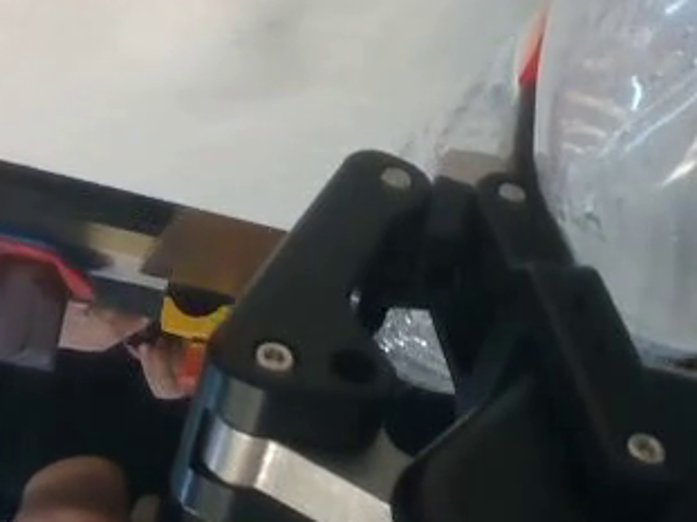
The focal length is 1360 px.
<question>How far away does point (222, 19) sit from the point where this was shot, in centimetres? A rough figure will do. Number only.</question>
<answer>40</answer>
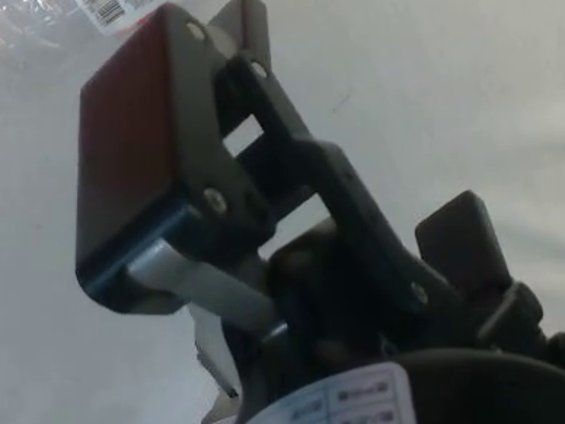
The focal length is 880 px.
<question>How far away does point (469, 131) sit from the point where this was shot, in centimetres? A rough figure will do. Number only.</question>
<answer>59</answer>
